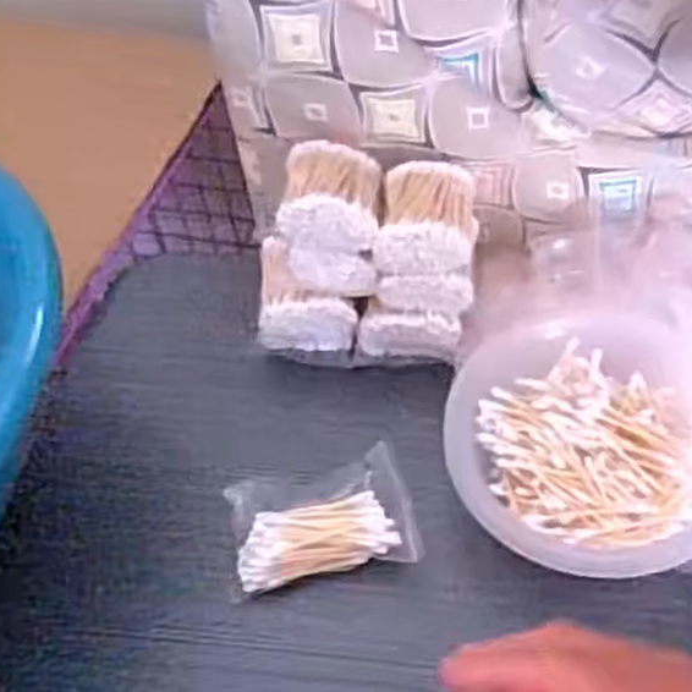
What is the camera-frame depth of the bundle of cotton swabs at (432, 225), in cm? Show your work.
Edges: (425, 161), (425, 274)
Real size across the line of sight: about 7.1 cm
Apparent size = 274 - 161 = 113 px
Focal length: about 920 px
Distance from the camera = focal length * real size / apparent size = 920 * 7.1 / 113 = 57.8 cm
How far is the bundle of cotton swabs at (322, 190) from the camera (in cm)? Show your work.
Edges: (326, 140), (326, 249)
Real size across the line of sight: about 6.9 cm
Apparent size = 249 - 140 = 109 px
Distance from the camera = focal length * real size / apparent size = 920 * 6.9 / 109 = 58.2 cm
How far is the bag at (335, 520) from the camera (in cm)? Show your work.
Edges: (234, 536), (411, 498)
Real size across the line of sight: about 10.5 cm
Apparent size = sqrt((411 - 234)^2 + (536 - 498)^2) = 181 px
Distance from the camera = focal length * real size / apparent size = 920 * 10.5 / 181 = 53.4 cm
